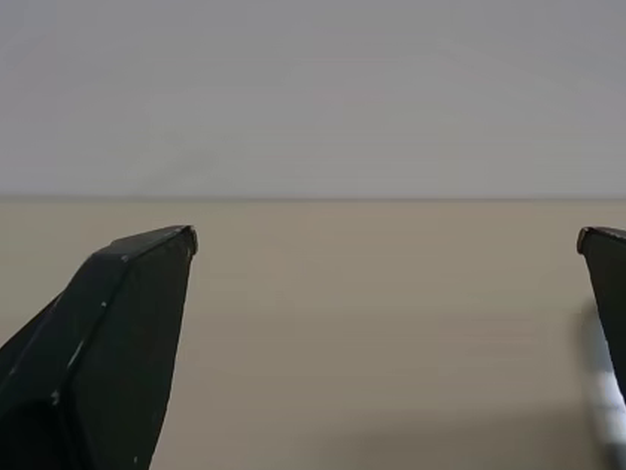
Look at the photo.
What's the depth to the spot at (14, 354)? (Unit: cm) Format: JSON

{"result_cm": 6.5}

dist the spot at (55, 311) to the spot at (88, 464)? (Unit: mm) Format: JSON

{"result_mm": 17}

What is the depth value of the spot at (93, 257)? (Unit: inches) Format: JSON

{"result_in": 3.1}

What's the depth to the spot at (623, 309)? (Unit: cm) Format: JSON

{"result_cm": 8.6}

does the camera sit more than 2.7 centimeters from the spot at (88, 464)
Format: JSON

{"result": true}

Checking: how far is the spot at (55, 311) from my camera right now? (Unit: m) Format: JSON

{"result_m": 0.069}

